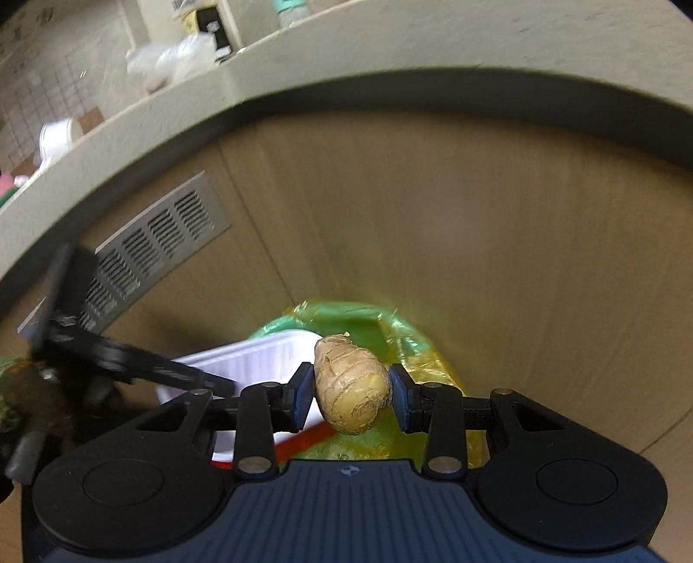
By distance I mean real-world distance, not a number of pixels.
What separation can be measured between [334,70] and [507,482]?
24.9 centimetres

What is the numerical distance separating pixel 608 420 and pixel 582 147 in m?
0.23

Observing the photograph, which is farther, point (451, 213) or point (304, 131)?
point (304, 131)

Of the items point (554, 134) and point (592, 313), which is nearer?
point (554, 134)

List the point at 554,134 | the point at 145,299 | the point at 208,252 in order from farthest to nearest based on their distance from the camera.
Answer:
the point at 208,252 > the point at 145,299 > the point at 554,134

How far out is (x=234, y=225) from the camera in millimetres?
378

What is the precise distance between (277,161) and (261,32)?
16.91 inches

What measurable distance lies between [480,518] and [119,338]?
16.16 inches

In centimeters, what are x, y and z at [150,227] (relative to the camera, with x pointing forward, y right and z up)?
(30.2, -22.1, 7.3)

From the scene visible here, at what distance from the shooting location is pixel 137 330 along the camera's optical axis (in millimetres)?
334

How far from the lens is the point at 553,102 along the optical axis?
119 mm

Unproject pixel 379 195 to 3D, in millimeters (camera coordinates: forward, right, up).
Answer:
(273, 26, 85)

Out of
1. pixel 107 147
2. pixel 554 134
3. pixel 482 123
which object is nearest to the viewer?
pixel 554 134

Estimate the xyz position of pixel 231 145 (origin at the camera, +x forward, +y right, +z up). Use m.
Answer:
(0.328, -0.137, 0.171)

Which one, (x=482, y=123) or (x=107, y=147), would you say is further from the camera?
(x=107, y=147)

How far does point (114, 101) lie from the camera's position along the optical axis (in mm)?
551

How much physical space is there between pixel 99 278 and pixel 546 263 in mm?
416

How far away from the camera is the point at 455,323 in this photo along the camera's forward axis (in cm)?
30.3

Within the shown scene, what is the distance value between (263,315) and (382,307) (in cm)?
18.9

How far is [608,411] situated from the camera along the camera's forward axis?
0.20m

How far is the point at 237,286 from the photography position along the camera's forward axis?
418 millimetres

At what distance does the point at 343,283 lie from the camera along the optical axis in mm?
429

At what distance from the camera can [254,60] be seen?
0.778ft
